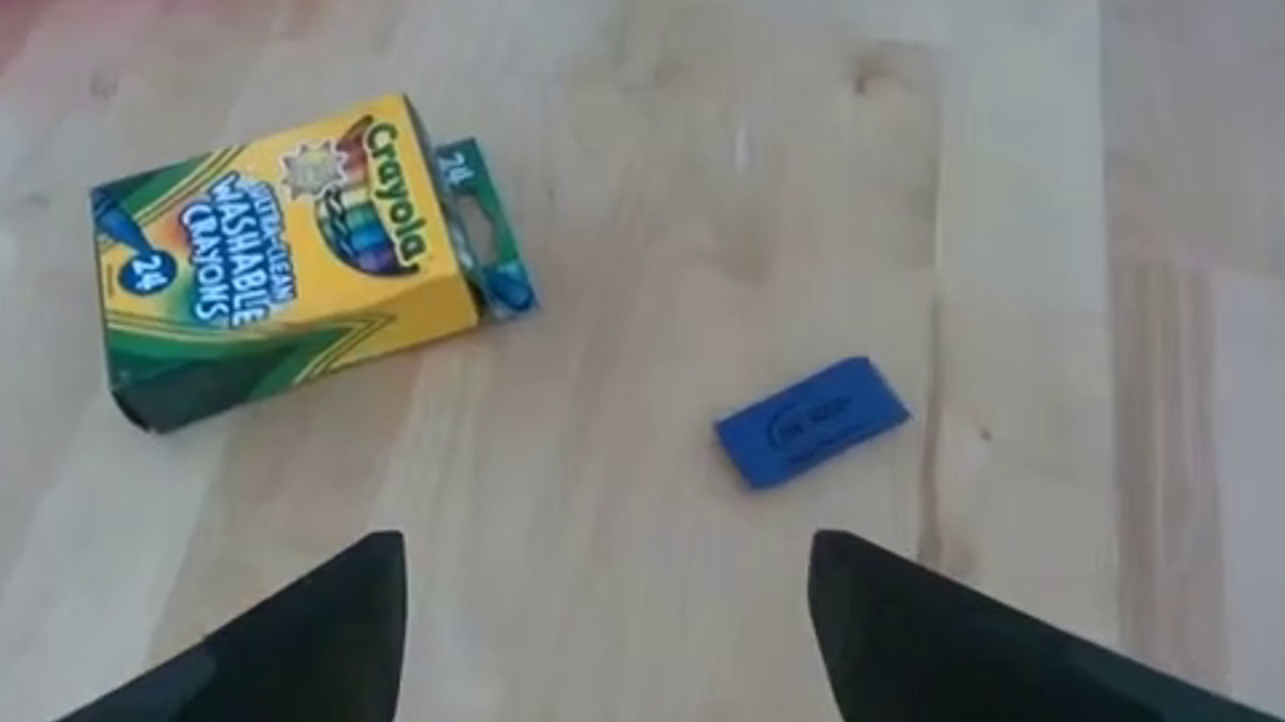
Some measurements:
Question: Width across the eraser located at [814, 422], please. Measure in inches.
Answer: 0.9 inches

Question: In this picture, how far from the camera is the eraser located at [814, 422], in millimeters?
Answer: 227 millimeters

